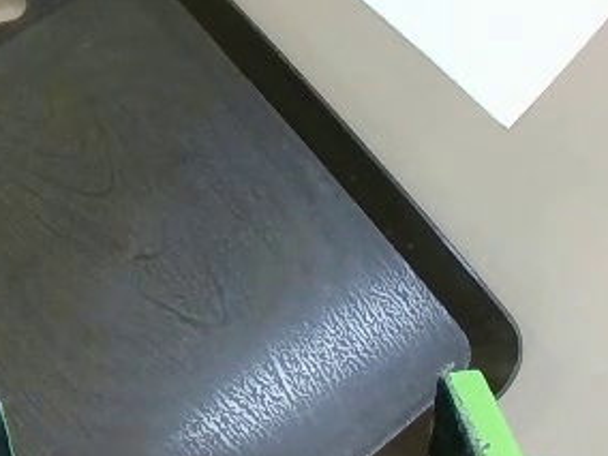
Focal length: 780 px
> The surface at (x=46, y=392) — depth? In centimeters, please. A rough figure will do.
42 centimeters
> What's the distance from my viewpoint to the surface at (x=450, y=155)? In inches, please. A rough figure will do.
19 inches
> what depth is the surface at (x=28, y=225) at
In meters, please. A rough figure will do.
0.44 meters
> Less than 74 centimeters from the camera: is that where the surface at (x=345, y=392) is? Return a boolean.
true
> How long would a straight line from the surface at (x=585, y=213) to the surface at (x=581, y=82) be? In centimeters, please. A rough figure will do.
10 centimeters
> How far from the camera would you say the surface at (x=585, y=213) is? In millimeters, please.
491 millimeters
